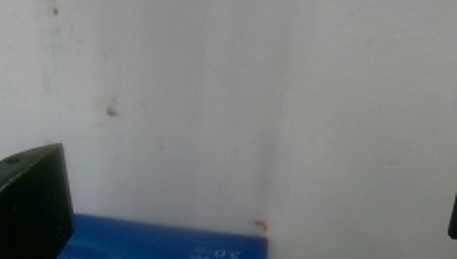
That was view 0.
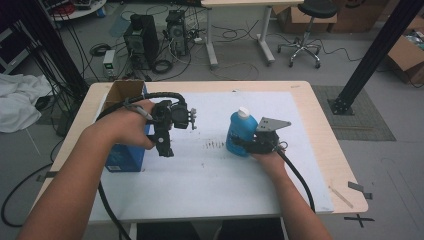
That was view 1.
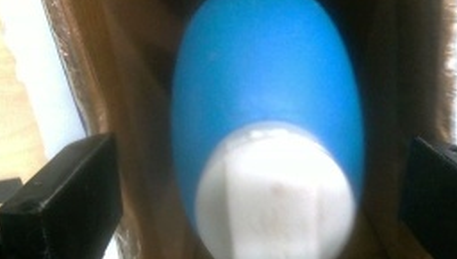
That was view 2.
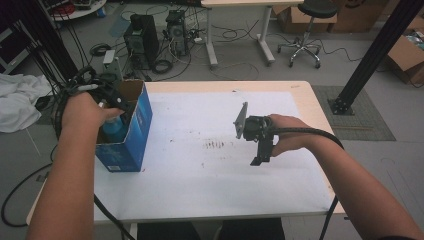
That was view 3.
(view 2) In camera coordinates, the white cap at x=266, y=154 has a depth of 0.072 meters.
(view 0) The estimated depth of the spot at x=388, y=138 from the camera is 0.257 meters.
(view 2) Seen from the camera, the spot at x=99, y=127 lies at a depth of 0.096 meters.
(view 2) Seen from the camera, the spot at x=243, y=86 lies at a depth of 0.090 meters.
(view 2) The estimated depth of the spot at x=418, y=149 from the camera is 0.089 meters.
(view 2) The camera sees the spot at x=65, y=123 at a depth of 0.295 meters.
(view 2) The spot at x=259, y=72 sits 0.092 meters from the camera.
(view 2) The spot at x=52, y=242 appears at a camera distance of 0.066 meters.
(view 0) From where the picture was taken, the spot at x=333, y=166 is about 0.267 meters away.
